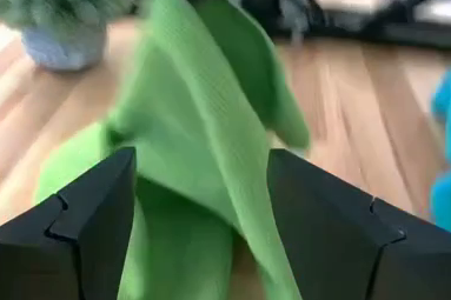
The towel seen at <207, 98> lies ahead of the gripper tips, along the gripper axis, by 4.9 cm.
